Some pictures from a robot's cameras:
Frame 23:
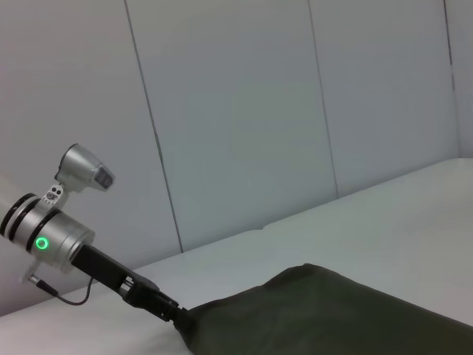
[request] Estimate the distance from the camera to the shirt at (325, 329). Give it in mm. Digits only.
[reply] 521
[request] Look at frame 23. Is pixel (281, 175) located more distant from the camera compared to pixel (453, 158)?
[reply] No
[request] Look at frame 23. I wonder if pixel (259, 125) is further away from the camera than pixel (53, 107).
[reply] Yes
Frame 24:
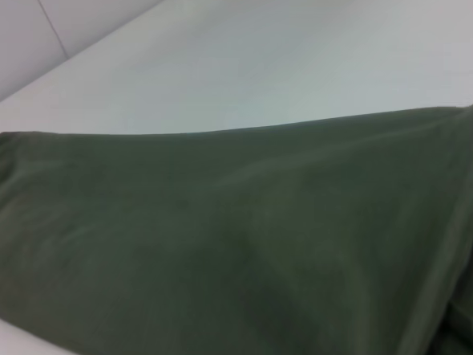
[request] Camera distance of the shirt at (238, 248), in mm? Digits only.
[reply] 301
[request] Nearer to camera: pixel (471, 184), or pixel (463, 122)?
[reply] pixel (471, 184)
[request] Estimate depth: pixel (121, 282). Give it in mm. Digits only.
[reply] 313
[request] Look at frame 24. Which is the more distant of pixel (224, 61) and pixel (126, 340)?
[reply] pixel (224, 61)
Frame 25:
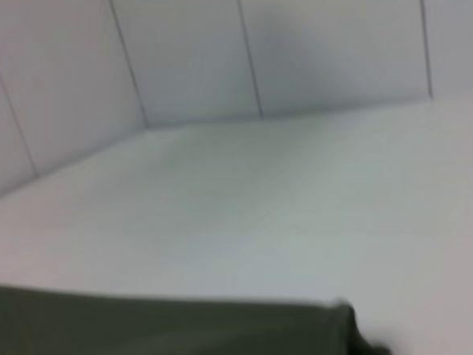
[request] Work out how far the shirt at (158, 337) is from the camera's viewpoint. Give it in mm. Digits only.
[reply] 421
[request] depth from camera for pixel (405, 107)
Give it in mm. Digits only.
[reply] 1015
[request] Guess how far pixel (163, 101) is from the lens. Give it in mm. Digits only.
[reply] 1372
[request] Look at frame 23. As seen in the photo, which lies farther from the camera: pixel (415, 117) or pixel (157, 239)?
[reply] pixel (415, 117)
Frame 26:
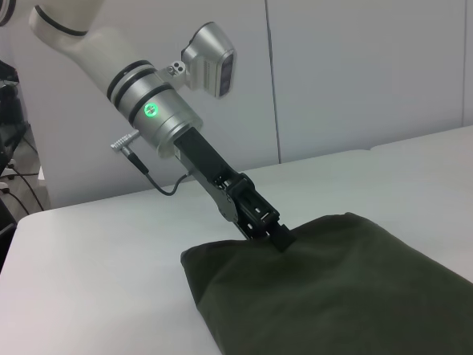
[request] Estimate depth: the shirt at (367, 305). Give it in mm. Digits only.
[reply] 410
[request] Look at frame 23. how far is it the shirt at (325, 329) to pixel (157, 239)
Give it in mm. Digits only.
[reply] 459
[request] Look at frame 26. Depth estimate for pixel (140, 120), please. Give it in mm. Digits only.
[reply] 484
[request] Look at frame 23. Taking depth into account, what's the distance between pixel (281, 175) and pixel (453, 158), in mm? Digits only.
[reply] 517
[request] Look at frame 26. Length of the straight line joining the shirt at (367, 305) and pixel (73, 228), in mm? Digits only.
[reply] 434
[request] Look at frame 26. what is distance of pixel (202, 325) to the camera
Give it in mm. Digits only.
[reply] 429
